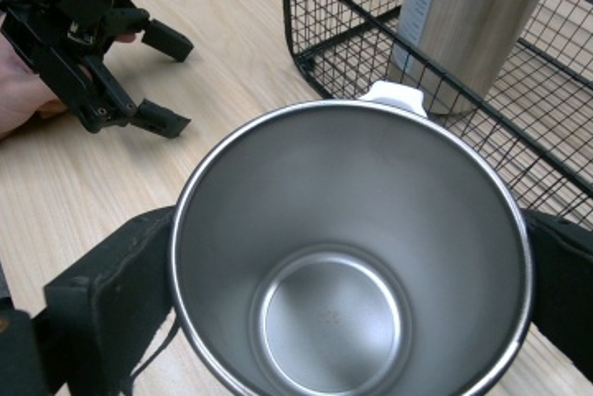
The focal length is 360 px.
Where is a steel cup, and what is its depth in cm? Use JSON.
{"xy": [351, 264], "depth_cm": 11.9}
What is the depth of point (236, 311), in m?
0.10
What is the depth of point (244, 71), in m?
0.34
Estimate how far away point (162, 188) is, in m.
0.28
